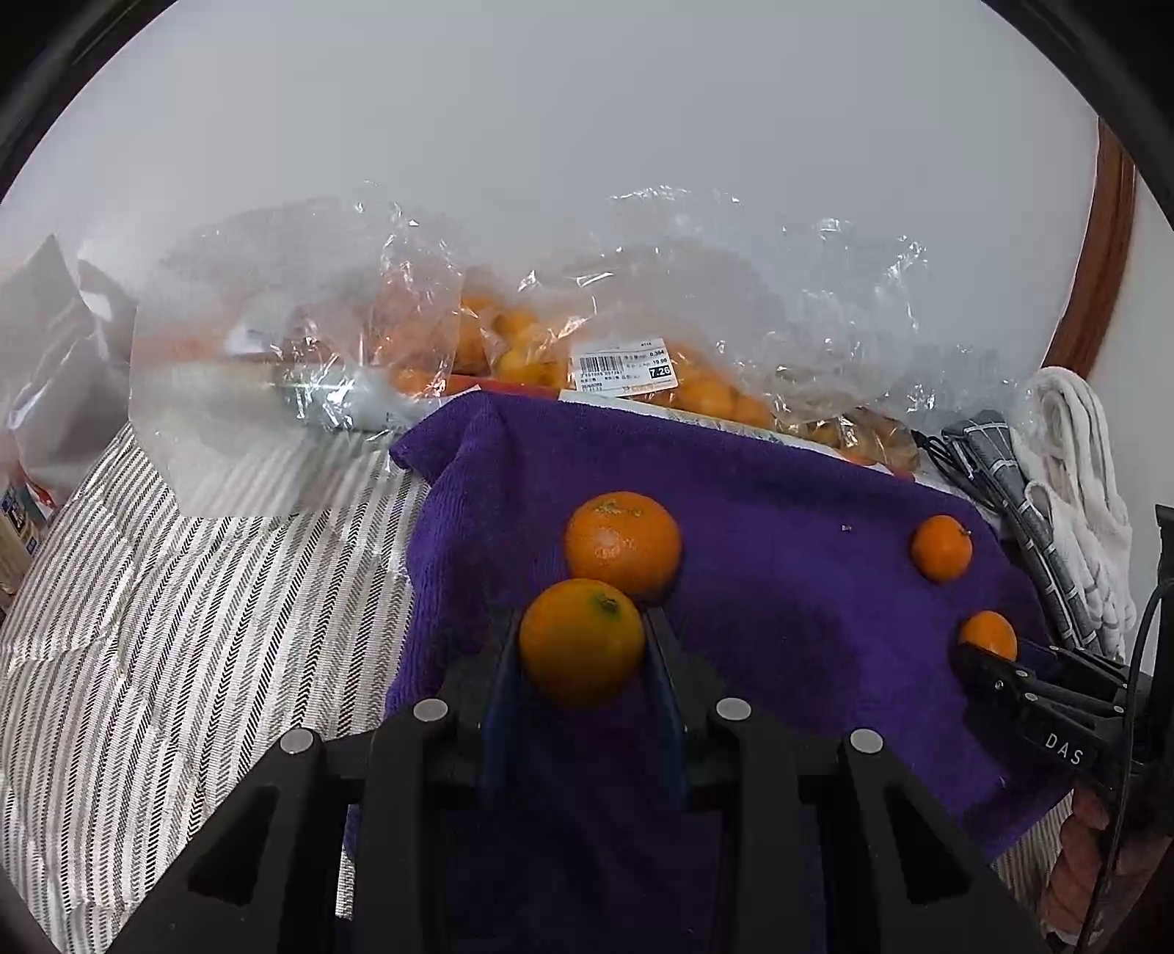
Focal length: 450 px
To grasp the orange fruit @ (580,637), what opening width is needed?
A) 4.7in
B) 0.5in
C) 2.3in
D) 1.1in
D) 1.1in
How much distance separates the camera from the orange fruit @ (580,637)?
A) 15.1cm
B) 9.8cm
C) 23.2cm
B) 9.8cm
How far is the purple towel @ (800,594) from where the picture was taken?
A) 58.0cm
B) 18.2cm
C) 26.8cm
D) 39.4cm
B) 18.2cm
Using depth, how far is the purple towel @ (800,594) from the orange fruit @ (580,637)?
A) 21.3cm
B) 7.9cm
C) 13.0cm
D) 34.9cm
C) 13.0cm
